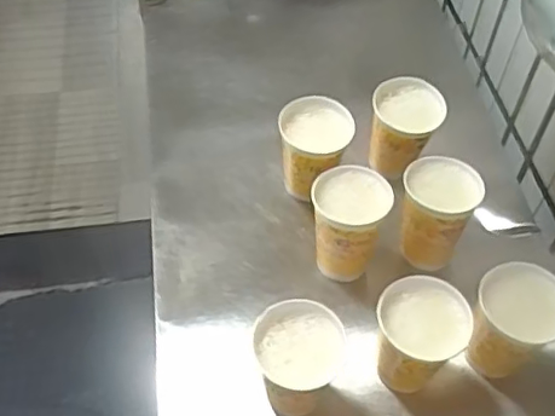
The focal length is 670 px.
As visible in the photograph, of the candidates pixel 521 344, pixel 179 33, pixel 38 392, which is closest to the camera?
pixel 521 344

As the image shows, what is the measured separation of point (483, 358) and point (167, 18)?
2.004 ft

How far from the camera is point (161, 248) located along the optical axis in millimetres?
719

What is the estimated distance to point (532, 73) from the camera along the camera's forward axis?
2.823ft

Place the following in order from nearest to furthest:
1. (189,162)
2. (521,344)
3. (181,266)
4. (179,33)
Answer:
(521,344)
(181,266)
(189,162)
(179,33)

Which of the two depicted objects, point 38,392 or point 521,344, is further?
point 38,392

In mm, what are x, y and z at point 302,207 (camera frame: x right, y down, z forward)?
(29, -1, 758)

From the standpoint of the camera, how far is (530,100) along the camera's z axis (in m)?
0.86

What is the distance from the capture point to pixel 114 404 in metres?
1.36

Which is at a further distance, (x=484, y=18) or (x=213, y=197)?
(x=484, y=18)

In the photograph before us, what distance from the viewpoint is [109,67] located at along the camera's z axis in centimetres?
168.5

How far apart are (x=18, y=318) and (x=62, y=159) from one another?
1.199 ft

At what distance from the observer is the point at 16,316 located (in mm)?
1499

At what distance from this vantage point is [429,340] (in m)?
0.55

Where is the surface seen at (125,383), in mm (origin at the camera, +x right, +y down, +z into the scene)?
(-311, 359, 1378)

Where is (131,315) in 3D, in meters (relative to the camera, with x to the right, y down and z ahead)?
(-0.320, 0.234, 1.474)

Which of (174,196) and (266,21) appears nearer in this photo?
(174,196)

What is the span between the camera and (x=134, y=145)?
1.51 metres

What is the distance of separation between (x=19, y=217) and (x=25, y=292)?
0.739ft

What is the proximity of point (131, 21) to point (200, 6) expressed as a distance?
88.8 cm

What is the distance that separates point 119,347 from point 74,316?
5.70 inches

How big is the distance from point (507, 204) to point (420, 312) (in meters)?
0.31

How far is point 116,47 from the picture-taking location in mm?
1714
